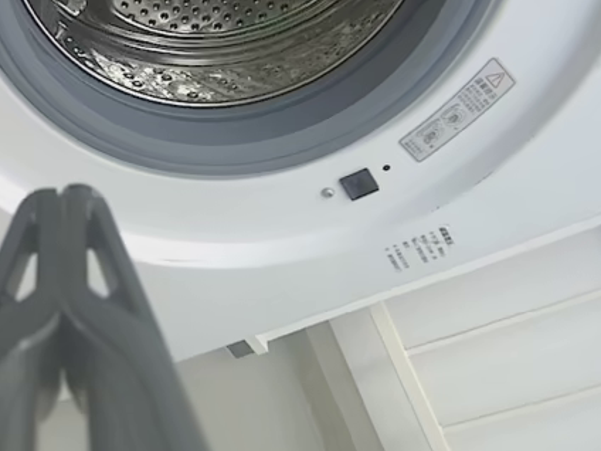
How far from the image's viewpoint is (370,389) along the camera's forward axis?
2.16 metres

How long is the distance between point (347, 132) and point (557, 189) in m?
0.15

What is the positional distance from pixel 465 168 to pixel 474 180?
1.2 centimetres

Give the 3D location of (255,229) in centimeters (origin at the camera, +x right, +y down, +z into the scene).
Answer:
(-3.6, 0.3, 57.7)

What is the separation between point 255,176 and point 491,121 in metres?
0.16

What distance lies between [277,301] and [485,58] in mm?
242

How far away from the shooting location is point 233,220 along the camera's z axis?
1.871 feet

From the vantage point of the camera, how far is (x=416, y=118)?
1.749ft

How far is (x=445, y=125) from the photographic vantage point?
0.54 metres

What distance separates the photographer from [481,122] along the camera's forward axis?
1.763 feet

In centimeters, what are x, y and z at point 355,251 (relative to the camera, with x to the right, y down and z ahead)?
(3.8, 2.0, 57.9)

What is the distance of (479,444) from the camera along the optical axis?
209.8 centimetres

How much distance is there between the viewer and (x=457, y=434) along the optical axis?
211.4 cm

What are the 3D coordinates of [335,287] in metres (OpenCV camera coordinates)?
(0.024, 0.049, 0.601)

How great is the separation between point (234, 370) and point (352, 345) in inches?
28.97

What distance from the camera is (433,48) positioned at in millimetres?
499

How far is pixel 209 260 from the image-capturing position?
0.58 m
